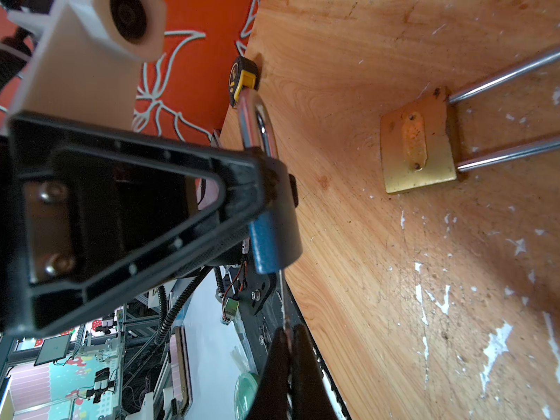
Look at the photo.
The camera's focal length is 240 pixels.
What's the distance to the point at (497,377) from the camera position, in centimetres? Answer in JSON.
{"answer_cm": 11.9}
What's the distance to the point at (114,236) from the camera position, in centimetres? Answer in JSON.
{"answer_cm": 8.6}
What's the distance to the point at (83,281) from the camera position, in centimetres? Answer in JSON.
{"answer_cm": 7.3}
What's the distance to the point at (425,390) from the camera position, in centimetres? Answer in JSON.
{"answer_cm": 14.7}
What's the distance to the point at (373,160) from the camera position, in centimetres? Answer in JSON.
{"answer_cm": 19.2}
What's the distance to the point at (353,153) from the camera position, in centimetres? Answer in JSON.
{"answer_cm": 21.0}
